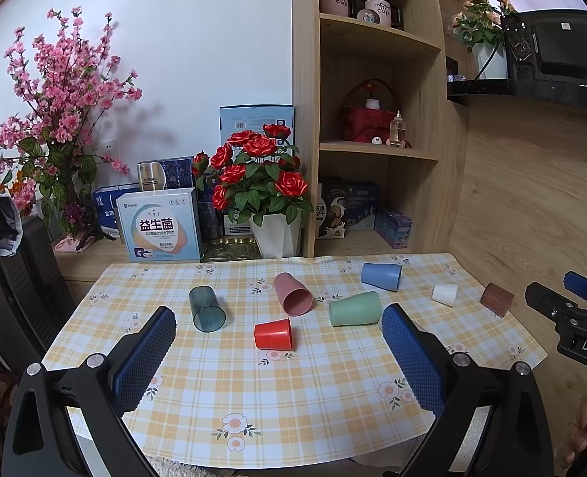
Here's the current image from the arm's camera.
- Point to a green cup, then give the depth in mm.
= (355, 308), 517 millimeters
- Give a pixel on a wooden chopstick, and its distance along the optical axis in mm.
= wooden chopstick not visible
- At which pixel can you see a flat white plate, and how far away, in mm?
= no flat white plate in view
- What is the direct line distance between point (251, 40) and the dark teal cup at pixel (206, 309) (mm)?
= 961
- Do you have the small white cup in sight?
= yes
